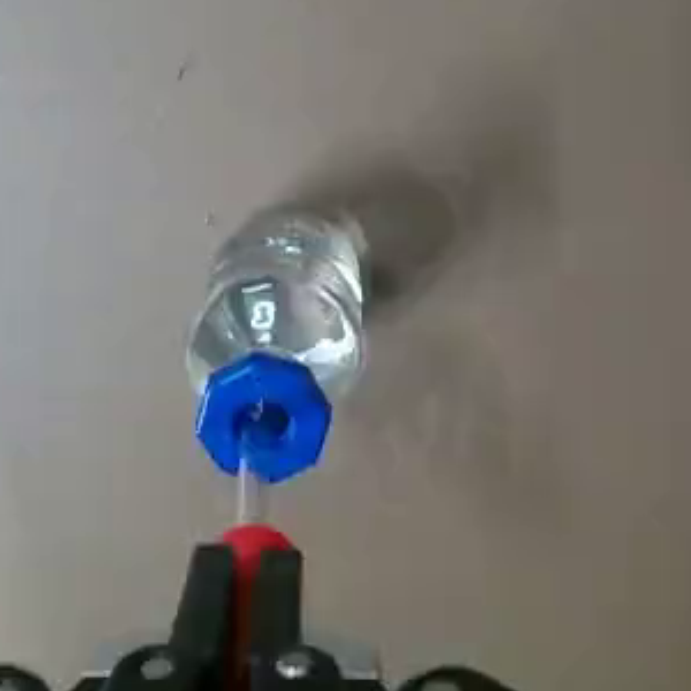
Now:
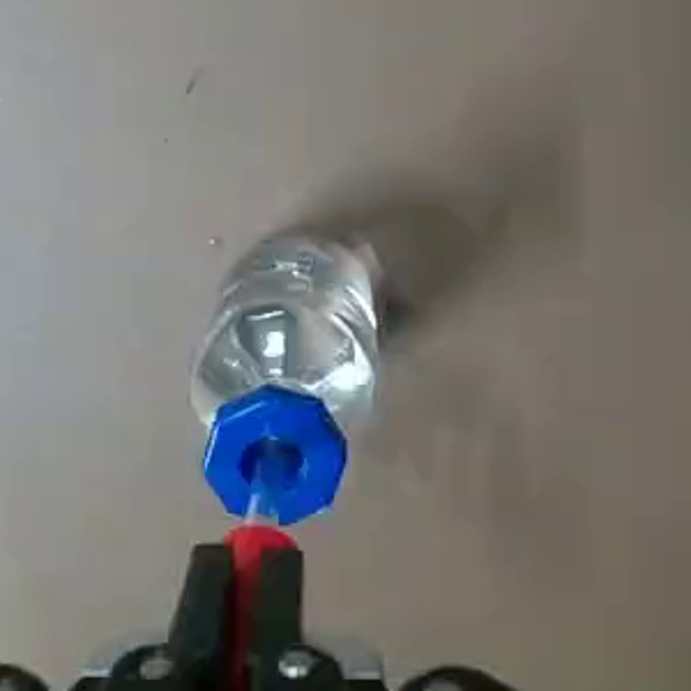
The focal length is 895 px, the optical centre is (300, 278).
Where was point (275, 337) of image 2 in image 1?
[264, 307]
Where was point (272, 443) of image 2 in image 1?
[260, 408]
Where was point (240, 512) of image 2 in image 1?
[231, 472]
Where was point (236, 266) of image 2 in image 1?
[227, 243]
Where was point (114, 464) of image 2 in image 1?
[113, 438]
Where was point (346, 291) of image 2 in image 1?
[333, 266]
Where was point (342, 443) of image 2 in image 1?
[327, 408]
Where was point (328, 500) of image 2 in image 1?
[314, 460]
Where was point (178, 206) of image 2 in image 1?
[171, 187]
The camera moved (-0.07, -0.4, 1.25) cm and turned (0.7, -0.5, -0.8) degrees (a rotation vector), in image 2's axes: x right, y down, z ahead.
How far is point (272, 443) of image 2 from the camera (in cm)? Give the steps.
In image 1: (260, 408)
Lens distortion: small
With the camera's turn undone = (260, 408) rotated by (-0.7, 0.5, 0.8) degrees = (266, 419)
Disparity in y = 419 - 443 = -24 px
Pixels from centre = 419 - 278 = 141 px
Depth = (focal length × move down - pixels from centre × move ahead) / disparity = (895 × (-0.4) - 141 × 1.25) / (-24) = (-358 - 176.25) / (-24) = -534.25 / (-24) = 22.3 cm
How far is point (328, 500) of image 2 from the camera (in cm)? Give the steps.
In image 1: (314, 460)
Lens distortion: small
With the camera's turn undone = (314, 460) rotated by (-0.7, 0.5, 0.8) degrees = (319, 472)
Disparity in y = 472 - 500 = -28 px
Pixels from centre = 472 - 278 = 194 px
Depth = (focal length × move down - pixels from centre × move ahead) / disparity = (895 × (-0.4) - 194 × 1.25) / (-28) = (-358 - 242.5) / (-28) = -600.5 / (-28) = 21.4 cm
